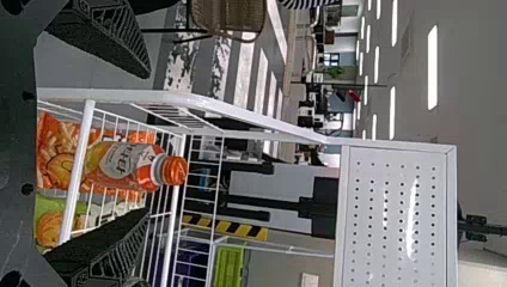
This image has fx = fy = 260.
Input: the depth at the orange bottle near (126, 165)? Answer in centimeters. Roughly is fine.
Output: Roughly 32 centimeters.
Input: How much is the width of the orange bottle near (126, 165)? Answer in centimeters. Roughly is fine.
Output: Somewhere near 6 centimeters.
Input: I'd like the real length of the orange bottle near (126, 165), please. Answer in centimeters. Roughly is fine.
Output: Roughly 14 centimeters.
